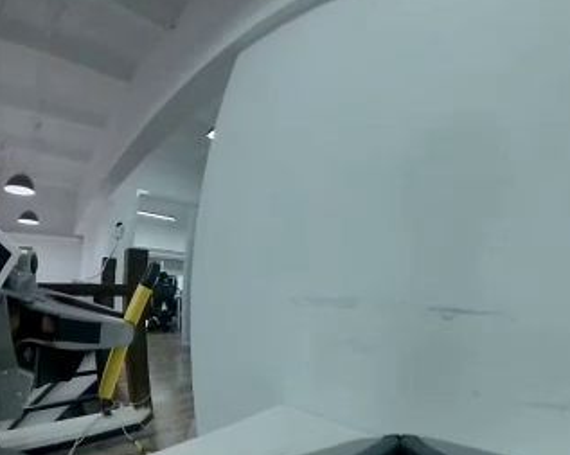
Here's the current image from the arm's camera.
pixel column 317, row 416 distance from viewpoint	573 mm
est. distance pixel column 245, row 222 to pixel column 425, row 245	611 mm
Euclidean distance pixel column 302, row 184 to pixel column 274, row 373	527 mm
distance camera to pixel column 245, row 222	946 mm
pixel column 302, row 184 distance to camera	782 mm
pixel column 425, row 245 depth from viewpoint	480 mm
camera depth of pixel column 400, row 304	486 mm
